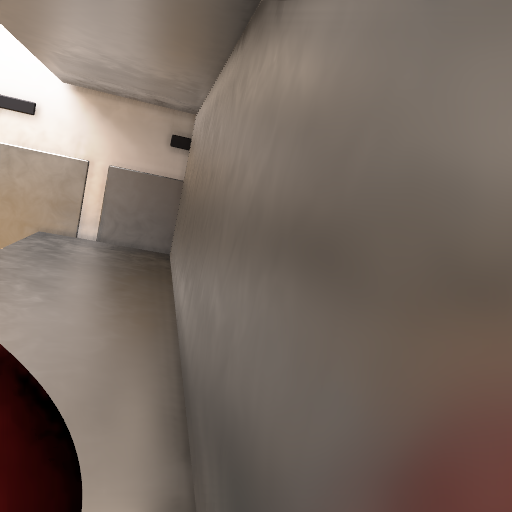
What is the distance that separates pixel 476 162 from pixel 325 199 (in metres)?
0.105

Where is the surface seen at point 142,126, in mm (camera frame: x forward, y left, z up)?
(1577, 370, 422)

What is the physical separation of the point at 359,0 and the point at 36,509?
260 millimetres

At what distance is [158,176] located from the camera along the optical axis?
63.29 inches

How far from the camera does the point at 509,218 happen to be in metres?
0.105

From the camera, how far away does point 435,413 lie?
0.118m

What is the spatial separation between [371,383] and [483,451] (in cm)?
5.2

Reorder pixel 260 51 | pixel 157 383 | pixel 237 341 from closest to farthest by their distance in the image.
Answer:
pixel 237 341, pixel 260 51, pixel 157 383

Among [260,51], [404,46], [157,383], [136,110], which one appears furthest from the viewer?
[136,110]

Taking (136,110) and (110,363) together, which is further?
(136,110)

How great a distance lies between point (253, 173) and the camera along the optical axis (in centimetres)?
40.9

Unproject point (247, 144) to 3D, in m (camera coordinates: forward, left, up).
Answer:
(0.467, 0.008, 0.108)

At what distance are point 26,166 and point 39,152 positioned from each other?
2.37 inches

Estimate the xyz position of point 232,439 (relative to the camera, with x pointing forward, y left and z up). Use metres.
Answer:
(0.314, 0.015, -0.119)

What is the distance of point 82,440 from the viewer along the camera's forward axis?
45.3cm

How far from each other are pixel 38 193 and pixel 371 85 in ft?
5.075

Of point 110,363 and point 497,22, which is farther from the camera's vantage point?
point 110,363

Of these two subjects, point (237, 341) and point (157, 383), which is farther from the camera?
point (157, 383)

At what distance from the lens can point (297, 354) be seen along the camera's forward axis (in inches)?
8.74

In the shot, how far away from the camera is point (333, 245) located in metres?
0.203

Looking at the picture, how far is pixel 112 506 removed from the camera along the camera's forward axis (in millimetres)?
374

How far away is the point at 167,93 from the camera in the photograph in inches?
51.53

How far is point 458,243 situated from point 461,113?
3.6 centimetres
